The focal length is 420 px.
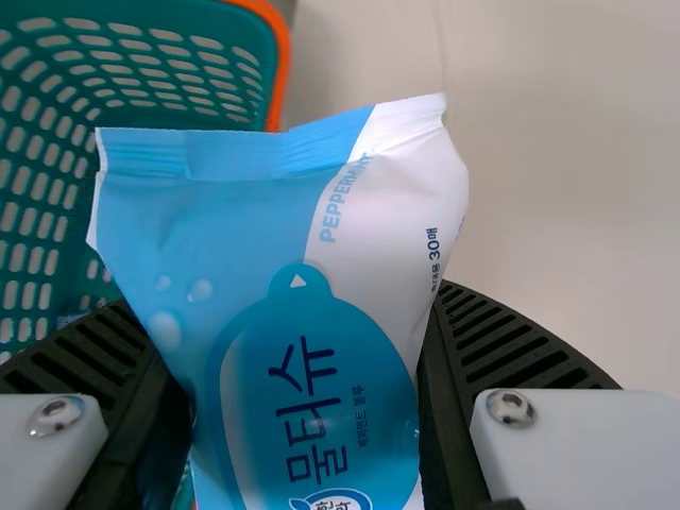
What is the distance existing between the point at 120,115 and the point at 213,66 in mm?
159

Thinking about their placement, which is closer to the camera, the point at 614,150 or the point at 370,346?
the point at 370,346

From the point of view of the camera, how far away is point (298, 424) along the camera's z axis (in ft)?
0.288

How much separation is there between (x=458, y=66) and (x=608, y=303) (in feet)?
0.690

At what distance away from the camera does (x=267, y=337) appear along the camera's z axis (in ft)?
0.276

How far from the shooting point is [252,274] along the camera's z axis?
0.083 meters

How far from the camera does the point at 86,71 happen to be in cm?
38.0

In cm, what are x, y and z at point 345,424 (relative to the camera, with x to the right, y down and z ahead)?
(0.1, 3.8, 9.0)

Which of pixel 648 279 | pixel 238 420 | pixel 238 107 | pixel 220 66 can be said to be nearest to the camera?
pixel 238 420

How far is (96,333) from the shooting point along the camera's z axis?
0.090m

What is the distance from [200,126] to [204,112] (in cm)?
2.3

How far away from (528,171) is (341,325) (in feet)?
0.906

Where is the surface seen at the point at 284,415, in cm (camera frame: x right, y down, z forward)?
(-1.2, 3.5, 8.7)

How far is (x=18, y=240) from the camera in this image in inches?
14.53

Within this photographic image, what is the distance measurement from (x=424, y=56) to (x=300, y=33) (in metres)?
0.099

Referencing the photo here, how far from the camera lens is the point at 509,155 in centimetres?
31.3

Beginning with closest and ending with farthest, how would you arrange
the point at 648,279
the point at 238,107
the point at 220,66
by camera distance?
the point at 648,279 < the point at 220,66 < the point at 238,107

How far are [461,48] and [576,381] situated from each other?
309mm

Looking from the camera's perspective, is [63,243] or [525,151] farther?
[63,243]

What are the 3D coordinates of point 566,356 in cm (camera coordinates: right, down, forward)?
(4.5, 2.2, 8.2)

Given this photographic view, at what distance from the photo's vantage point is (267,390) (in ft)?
0.281

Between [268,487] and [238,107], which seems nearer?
[268,487]

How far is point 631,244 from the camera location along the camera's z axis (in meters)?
0.304
